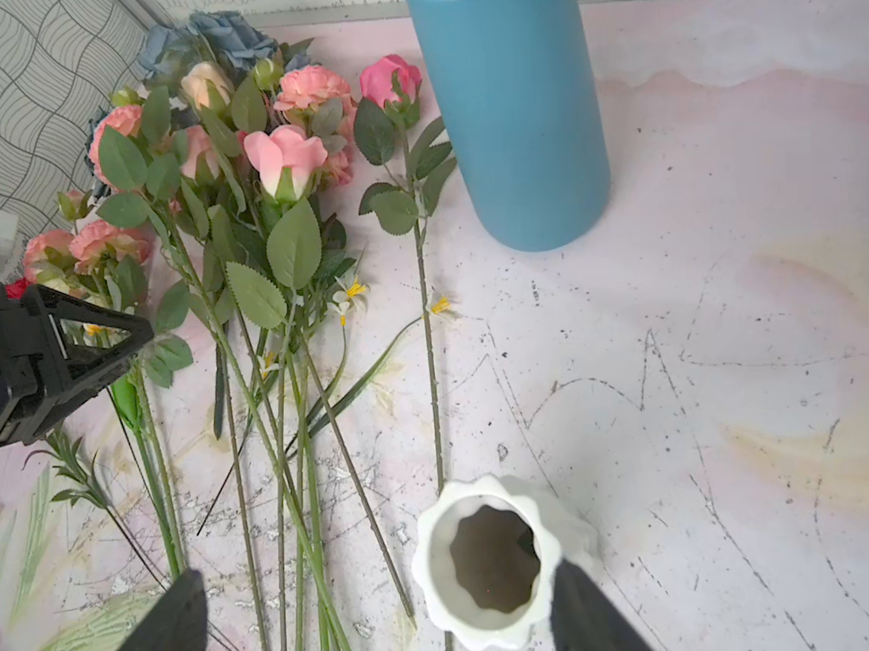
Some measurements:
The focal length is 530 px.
Prompt: If the gripper were directly over the pink flower seen at x=281, y=149 but should be over the blue vase seen at x=498, y=30, which way should it shift to correct the error, left or right?
Response: right

Prompt: A curtain drawn sideways across the camera's view hides the blue vase seen at x=498, y=30 sooner than the pink flower seen at x=281, y=149. Was it drawn from the left or right?
Response: right

Prompt: Would a stick that only spans the distance from the camera to the small white vase seen at x=477, y=558 be long enough to touch the pink flower seen at x=281, y=149 from the camera?
Response: no

